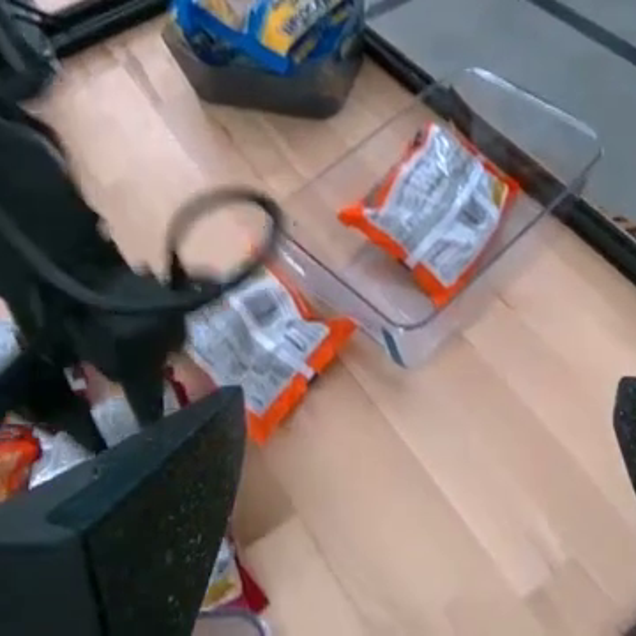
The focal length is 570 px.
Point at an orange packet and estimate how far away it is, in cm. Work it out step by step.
Position in the image: (431, 212)
Edge pixels: (392, 170), (482, 249)
Apparent size = √((482 - 392)² + (249 - 170)²) = 120 px
Real size ≈ 10.3 cm
Depth = focal length · real size / apparent size = 570 · 10.3 / 120 = 48.9 cm
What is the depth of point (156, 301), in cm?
28.4
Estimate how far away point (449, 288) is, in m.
0.489
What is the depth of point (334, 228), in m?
0.552
